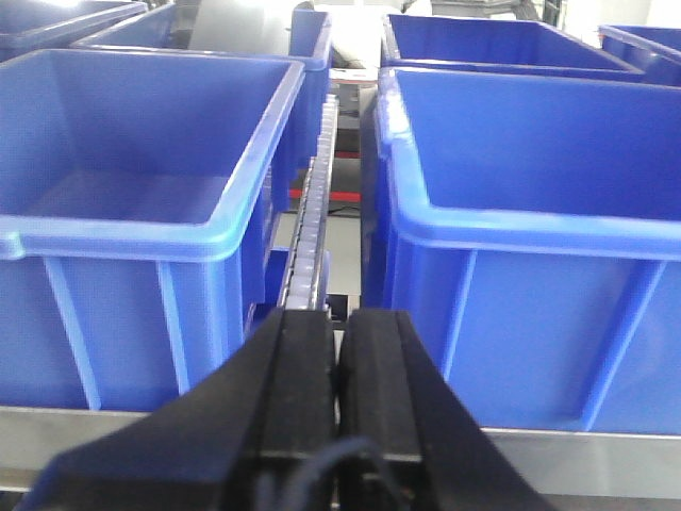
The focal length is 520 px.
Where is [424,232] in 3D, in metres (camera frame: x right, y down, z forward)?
(0.050, 0.000, 0.277)

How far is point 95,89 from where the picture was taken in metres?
0.694

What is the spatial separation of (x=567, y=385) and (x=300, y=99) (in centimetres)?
51.6

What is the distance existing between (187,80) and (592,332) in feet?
1.847

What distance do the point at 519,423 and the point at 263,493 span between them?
1.147 feet

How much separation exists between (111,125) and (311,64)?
282 millimetres

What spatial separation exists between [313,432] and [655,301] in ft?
1.010

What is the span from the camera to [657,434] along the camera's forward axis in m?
0.375

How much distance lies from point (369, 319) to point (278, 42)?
937 mm

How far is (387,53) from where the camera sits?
0.722 metres

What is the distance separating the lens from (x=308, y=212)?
0.711 metres

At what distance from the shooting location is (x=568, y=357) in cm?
33.9

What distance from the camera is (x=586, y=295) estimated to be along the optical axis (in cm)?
31.1

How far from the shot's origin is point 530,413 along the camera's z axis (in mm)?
368

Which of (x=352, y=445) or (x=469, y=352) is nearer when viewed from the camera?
(x=352, y=445)

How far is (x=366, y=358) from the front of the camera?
96 mm

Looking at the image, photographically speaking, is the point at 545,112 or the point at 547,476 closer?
the point at 547,476

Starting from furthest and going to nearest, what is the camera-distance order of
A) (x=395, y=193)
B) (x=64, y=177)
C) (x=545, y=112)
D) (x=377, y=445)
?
1. (x=64, y=177)
2. (x=545, y=112)
3. (x=395, y=193)
4. (x=377, y=445)

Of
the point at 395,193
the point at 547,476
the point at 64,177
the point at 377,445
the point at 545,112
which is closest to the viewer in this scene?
the point at 377,445

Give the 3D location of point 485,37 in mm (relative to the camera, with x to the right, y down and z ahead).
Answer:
(321, -398, 1079)

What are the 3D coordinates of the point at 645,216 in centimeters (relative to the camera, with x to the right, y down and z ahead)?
(37.7, -1.9, 63.0)

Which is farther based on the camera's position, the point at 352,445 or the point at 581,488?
the point at 581,488

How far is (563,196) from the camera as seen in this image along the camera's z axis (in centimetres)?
62.5
